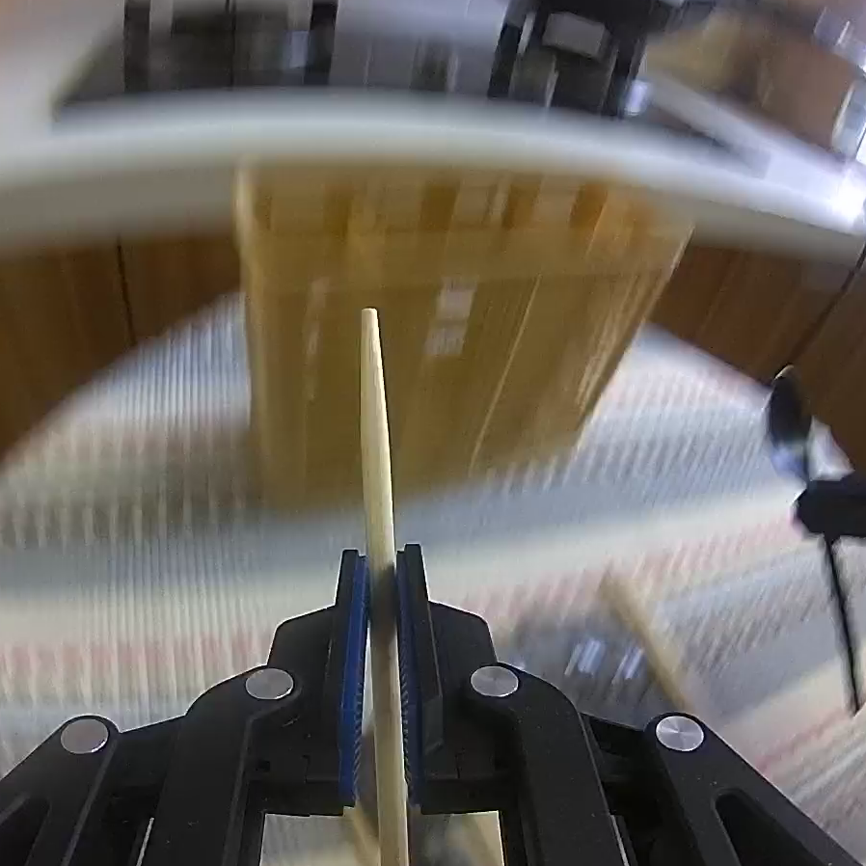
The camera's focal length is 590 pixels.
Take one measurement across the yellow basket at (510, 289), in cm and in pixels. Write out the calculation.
True size ~ 14.9 cm
Opposite edges: (459, 169), (480, 471)
Size in pixels = sqrt((480 - 459)**2 + (471 - 169)**2) = 303 px
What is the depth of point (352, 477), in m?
0.275
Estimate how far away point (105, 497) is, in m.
0.274
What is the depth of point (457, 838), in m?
0.191
